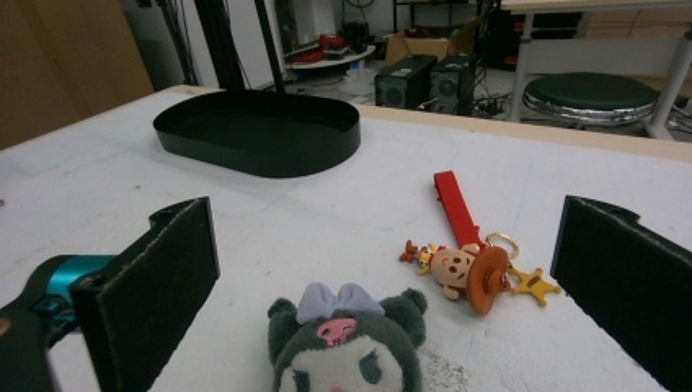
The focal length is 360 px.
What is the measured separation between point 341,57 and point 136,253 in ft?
10.230

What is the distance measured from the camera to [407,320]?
17.9cm

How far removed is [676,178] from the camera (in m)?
0.296

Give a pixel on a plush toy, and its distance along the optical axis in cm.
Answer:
[346, 347], 14.5 cm

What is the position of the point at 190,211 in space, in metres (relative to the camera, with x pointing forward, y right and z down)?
(0.080, -0.035, 0.004)

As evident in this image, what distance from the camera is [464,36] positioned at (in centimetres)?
241.9

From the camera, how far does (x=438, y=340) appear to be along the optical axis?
20.2 cm

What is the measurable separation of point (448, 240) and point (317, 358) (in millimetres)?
156

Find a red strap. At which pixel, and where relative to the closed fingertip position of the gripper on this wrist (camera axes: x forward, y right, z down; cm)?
[452, 203], offset (17.4, 7.8, 0.0)

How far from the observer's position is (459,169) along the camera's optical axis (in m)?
0.351

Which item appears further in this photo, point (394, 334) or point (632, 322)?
point (394, 334)

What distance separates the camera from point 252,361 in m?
0.202

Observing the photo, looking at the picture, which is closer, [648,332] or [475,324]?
[648,332]

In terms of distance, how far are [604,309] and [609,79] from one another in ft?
4.112

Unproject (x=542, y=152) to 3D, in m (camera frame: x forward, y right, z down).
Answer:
(0.360, 0.201, -0.044)

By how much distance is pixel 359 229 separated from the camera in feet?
0.950

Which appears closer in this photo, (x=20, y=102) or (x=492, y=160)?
(x=492, y=160)

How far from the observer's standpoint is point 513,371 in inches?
7.19

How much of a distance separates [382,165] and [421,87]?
4.847ft
